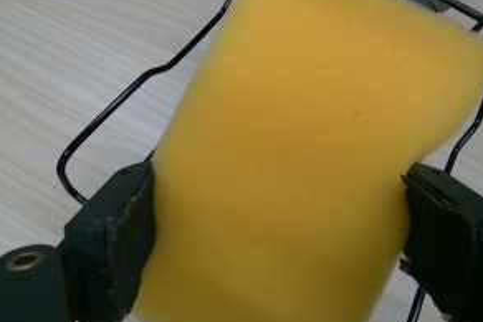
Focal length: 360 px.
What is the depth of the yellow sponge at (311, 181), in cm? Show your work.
Real size ~ 6.8 cm
Edge pixels: (175, 112), (406, 230)
Size in the image = sqrt((406 - 175)**2 + (230 - 112)**2) = 259 px
Distance = focal length * real size / size in the image = 360 * 6.8 / 259 = 9.5 cm
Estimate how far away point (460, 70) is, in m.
0.088
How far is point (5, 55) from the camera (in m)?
0.223
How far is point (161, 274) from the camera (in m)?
0.097
